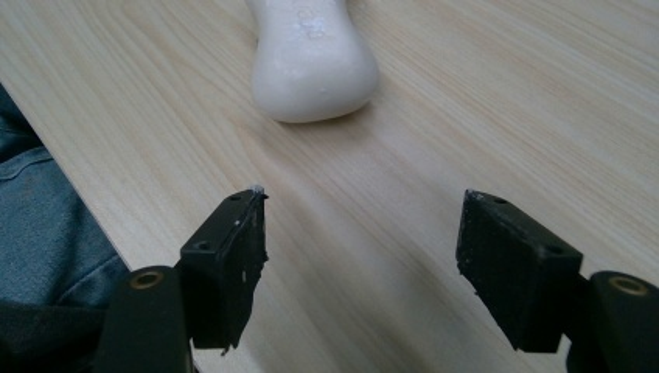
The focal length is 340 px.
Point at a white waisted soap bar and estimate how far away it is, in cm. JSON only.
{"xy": [314, 73], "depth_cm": 12.4}
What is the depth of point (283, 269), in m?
0.12
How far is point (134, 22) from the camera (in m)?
0.18
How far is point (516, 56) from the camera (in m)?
0.16
